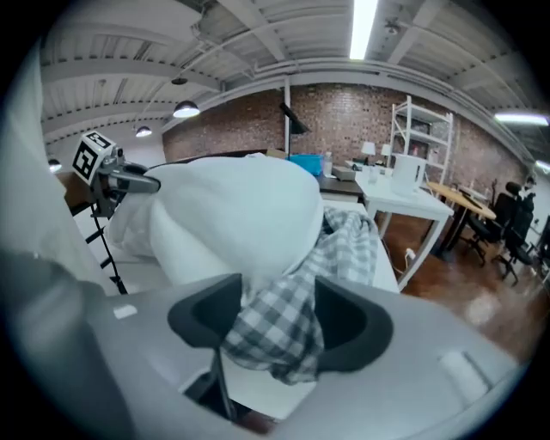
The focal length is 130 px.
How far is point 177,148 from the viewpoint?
13.432ft

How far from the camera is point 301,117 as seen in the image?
2.34 meters

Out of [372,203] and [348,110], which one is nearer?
[372,203]

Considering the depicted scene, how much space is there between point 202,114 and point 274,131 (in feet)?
8.44

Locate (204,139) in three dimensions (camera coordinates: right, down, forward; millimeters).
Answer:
(-2304, -2382, 3477)

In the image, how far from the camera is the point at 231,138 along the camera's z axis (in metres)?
3.15

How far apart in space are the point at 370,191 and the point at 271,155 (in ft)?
3.04

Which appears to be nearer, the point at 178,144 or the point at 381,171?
the point at 381,171

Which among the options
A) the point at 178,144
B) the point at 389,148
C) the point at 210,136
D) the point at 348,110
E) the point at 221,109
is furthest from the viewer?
the point at 178,144

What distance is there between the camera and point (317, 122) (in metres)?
2.27

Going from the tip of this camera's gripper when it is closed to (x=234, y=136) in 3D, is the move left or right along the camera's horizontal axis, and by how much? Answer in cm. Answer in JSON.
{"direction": "left", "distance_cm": 112.9}

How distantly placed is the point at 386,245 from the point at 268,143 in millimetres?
3018

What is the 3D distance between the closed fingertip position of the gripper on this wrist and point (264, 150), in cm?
230.0

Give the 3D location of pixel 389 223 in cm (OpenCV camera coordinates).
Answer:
(170.1, 13.1, 158.0)

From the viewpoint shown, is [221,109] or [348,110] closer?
[348,110]

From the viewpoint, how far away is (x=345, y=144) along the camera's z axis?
7.442 ft

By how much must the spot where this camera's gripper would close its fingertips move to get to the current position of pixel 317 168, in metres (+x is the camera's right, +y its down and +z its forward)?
(0.345, -0.435, 0.901)

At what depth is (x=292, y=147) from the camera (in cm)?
270.7

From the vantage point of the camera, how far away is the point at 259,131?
2.81m

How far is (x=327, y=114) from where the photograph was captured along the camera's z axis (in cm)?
212.7

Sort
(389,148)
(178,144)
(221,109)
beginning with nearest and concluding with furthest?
(389,148)
(221,109)
(178,144)

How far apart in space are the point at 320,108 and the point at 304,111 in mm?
342

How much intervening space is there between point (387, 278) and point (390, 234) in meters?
1.78

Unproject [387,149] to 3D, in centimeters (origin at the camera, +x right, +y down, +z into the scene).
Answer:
(177.7, -103.5, 157.3)

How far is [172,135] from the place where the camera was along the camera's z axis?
391.9 cm

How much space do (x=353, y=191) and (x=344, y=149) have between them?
2.25m
